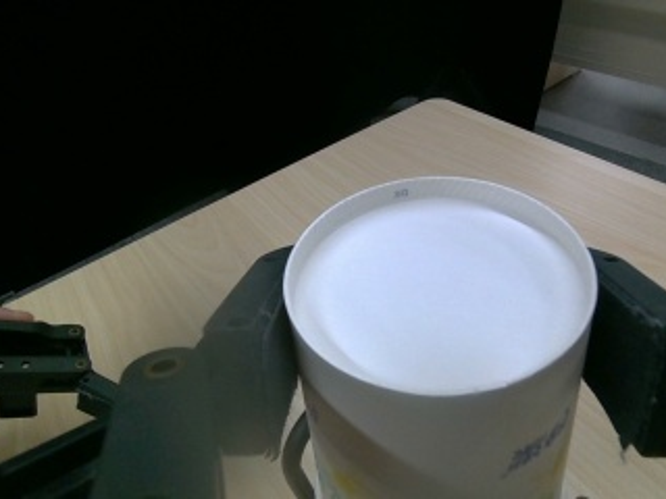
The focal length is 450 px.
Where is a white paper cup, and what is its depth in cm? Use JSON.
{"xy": [442, 281], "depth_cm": 8.3}
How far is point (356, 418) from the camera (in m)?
0.07
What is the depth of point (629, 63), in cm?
151.3
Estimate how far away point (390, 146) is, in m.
0.52
